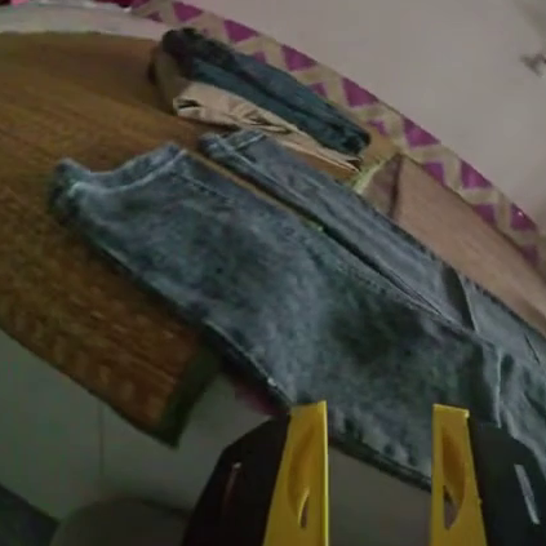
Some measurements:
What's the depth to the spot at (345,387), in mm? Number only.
265
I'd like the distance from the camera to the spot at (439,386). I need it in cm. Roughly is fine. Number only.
31
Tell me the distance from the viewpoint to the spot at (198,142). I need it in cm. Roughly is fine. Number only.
49
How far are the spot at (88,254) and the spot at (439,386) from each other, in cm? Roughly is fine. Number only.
31
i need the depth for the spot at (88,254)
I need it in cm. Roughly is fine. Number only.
24
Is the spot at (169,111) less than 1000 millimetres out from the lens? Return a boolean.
true
